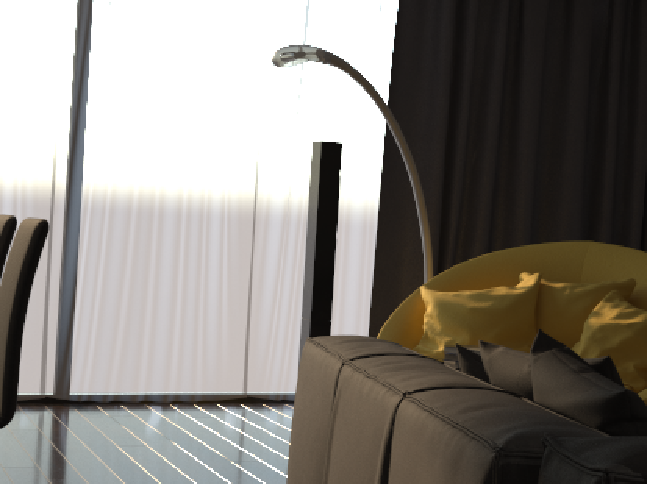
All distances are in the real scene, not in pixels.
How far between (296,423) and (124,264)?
3.45 metres

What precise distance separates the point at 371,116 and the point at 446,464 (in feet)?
18.3

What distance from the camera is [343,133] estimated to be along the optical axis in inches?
307

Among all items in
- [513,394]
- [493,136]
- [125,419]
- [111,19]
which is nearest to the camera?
[513,394]

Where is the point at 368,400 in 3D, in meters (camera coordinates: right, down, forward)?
(0.10, 0.36, 3.10)

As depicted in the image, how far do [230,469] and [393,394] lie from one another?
2765mm

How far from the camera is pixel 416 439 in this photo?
2606 millimetres

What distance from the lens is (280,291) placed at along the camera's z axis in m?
7.71

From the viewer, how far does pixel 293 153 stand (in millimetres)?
7616

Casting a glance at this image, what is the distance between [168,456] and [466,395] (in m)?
3.30

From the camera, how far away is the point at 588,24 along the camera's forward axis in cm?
798

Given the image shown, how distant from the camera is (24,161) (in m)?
7.11

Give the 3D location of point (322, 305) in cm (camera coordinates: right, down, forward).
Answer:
(0, 21, 448)

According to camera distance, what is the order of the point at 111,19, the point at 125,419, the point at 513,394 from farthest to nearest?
the point at 111,19
the point at 125,419
the point at 513,394

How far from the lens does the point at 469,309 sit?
6095 millimetres

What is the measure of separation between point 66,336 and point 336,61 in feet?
7.03

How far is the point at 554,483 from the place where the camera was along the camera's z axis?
1.99 metres

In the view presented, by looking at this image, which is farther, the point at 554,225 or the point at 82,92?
the point at 554,225

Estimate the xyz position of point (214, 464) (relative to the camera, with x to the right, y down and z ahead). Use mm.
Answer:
(-437, 906, 5653)

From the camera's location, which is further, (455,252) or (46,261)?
(455,252)

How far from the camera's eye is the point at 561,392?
2.61 m

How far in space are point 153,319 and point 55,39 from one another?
153 cm

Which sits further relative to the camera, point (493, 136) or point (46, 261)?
point (493, 136)
